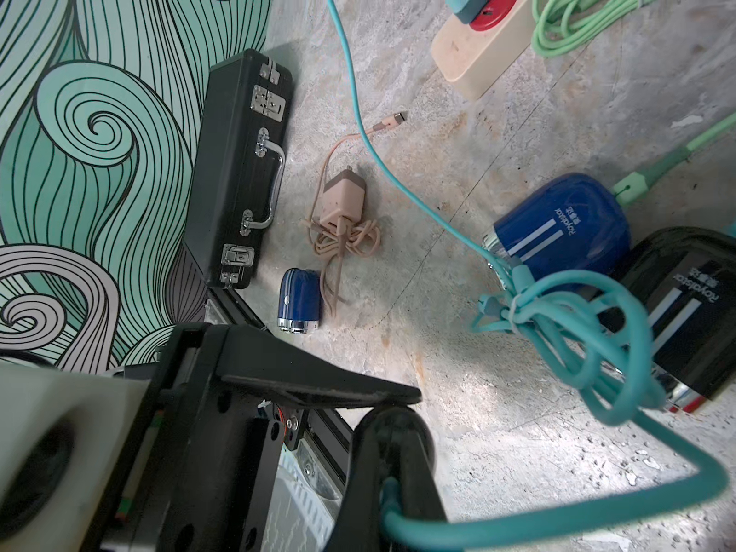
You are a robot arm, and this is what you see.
Who is nearer to the camera, the pink charger at (343, 200) or the surface at (319, 429)?
pink charger at (343, 200)
What's the depth to the surface at (439, 296) (centimeters)? Just the number.
24.4
Give me the range from the camera to the cream power strip at (477, 52). I need it in centimeters. Just the number.
20.1
